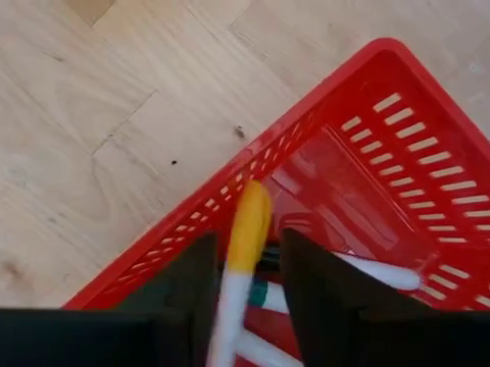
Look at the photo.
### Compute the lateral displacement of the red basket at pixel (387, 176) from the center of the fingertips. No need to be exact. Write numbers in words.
Right: eight centimetres.

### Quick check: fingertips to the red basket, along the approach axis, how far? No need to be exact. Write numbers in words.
Six centimetres.

